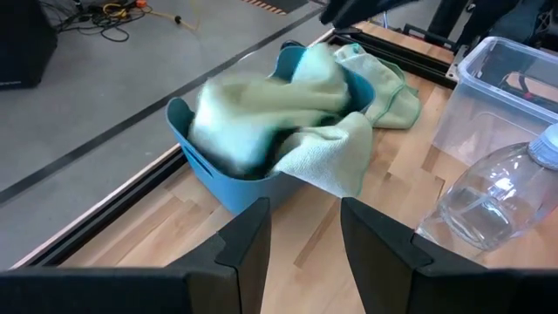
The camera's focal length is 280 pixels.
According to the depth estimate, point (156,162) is 17.1 inches from the camera.
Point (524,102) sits 14.6 inches from the camera.
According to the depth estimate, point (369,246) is 3.1 inches from the camera.
